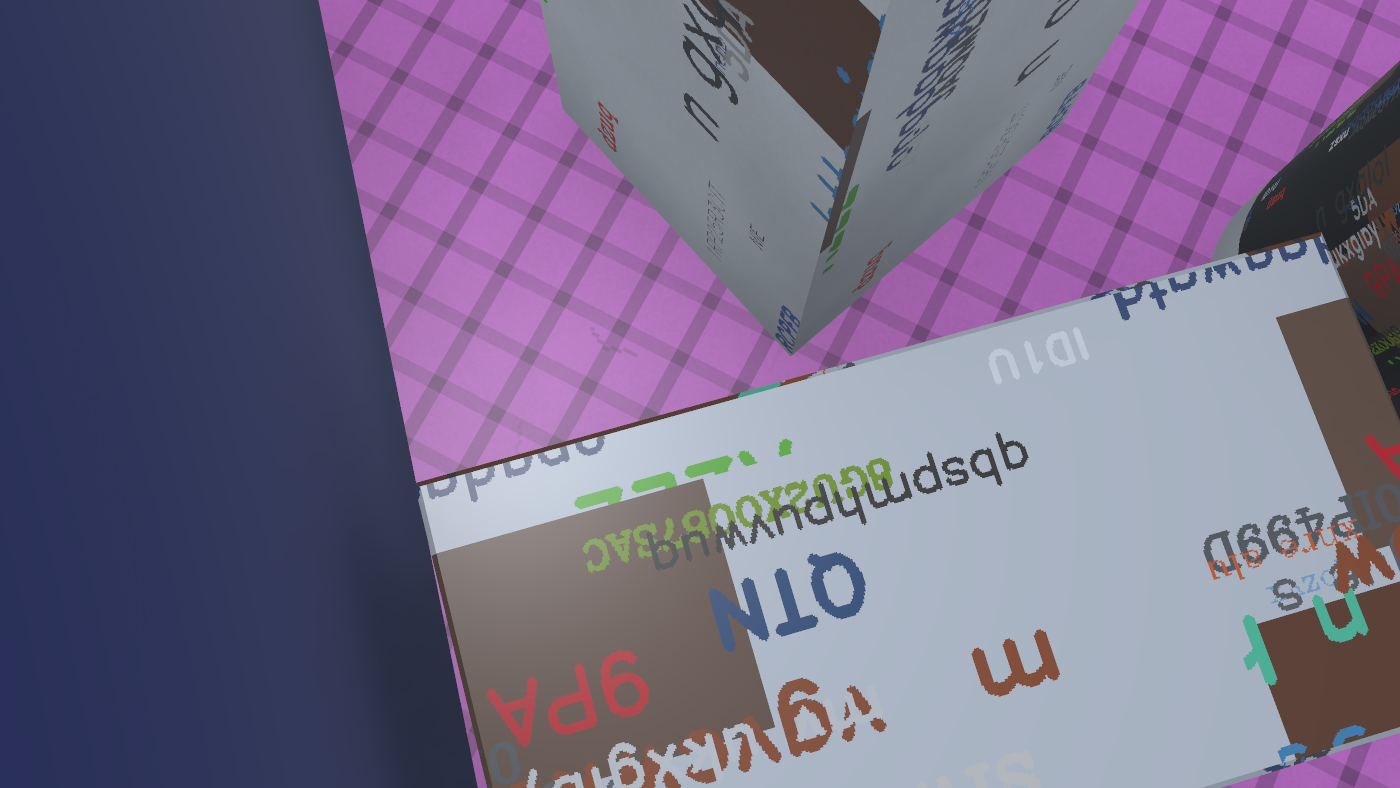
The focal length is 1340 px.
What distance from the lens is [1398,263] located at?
19.7 cm

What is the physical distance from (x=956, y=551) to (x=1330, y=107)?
154 mm

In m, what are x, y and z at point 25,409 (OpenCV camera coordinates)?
(-0.047, 0.001, 0.093)

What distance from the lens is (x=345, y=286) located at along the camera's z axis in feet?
0.746

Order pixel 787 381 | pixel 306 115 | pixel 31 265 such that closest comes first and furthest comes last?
1. pixel 31 265
2. pixel 787 381
3. pixel 306 115

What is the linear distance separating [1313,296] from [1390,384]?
4.9 cm

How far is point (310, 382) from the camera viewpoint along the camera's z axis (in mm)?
184

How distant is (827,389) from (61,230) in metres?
0.102

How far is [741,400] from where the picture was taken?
181 mm

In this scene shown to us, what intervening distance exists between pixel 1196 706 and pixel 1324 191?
0.090 m

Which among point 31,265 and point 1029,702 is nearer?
point 31,265

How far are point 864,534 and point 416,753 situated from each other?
0.240ft

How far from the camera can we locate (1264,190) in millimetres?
247

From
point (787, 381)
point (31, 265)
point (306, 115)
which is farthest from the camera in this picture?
point (306, 115)

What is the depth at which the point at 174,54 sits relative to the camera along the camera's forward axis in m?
0.154

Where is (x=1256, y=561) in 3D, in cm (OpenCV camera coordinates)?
(7.3, 2.2, 17.7)

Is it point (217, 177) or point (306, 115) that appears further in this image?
point (306, 115)

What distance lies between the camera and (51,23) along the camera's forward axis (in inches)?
4.59

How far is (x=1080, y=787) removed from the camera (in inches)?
6.70

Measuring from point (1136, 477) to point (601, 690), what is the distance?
0.250 ft

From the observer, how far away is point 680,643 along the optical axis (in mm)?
174

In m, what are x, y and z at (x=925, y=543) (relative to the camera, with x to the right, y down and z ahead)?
(0.030, 0.020, 0.177)

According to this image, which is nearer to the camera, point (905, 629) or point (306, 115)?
point (905, 629)
